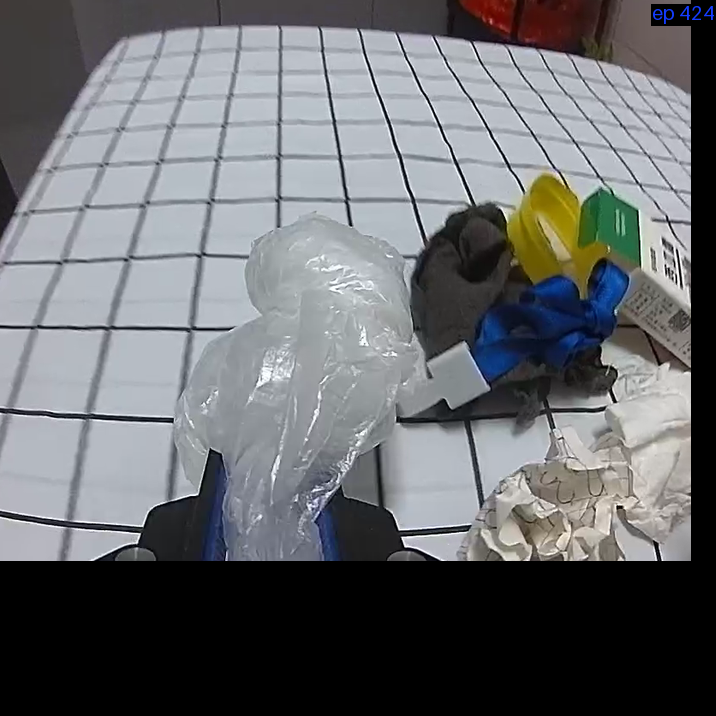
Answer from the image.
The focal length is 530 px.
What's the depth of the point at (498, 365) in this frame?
19.2 cm
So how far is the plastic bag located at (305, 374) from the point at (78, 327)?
16.1 cm
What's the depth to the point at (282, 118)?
36.9 cm
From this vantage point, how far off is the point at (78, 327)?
22.3 cm
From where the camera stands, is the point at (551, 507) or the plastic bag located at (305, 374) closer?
The plastic bag located at (305, 374)
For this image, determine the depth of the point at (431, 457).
19.4 cm
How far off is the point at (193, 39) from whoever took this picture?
46.9 cm
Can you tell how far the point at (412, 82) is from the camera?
42.8 cm
